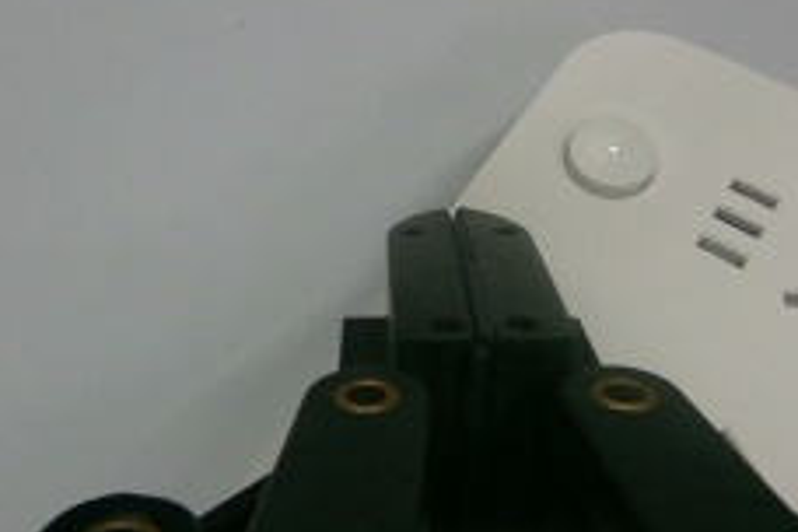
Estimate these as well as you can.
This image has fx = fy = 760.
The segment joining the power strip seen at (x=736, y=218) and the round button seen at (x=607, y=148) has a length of 2 cm.
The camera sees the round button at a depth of 12 cm.
